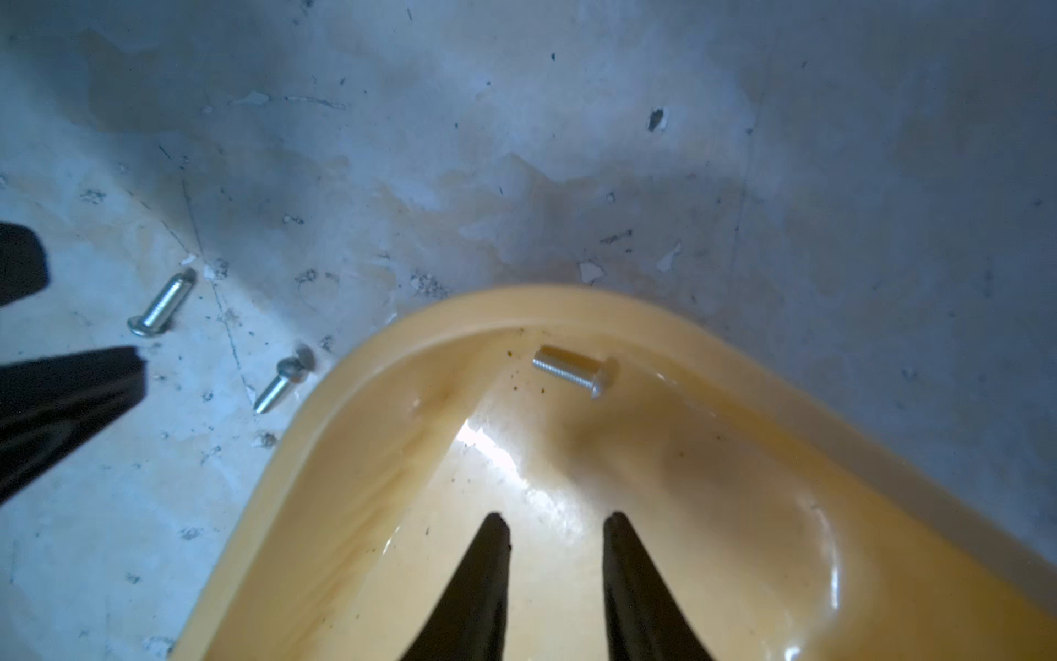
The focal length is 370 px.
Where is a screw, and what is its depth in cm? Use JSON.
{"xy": [148, 324], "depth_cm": 13.0}
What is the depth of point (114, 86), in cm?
12.2
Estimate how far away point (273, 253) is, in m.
0.124
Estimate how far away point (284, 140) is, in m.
0.119
